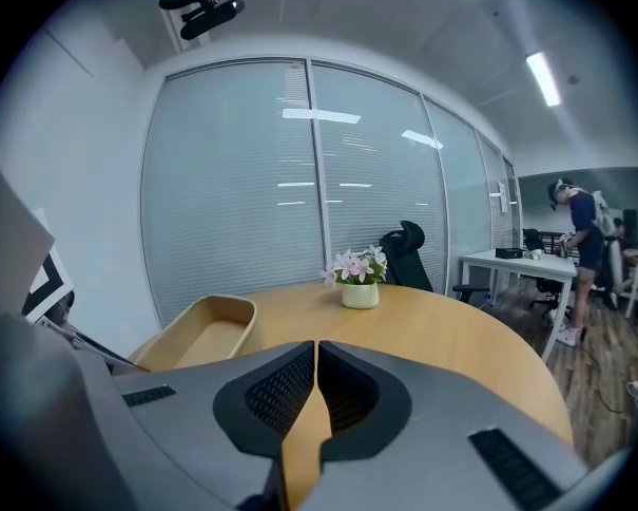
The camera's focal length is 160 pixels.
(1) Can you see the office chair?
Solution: yep
